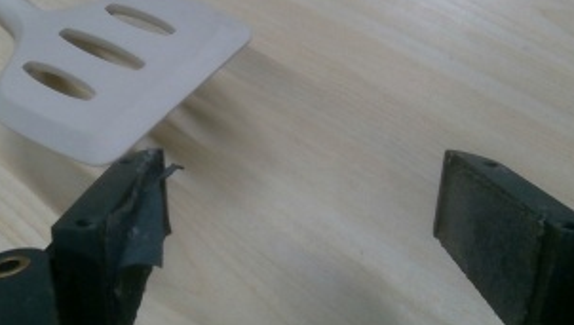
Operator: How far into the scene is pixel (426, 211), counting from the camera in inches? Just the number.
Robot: 6
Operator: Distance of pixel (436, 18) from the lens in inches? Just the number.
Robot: 8
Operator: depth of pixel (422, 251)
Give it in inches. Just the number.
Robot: 6
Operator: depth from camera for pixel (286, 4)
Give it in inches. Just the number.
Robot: 8
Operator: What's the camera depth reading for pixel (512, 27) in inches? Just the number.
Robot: 8
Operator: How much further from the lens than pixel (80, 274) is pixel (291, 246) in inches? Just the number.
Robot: 3
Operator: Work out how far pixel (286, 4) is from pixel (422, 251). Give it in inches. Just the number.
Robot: 5
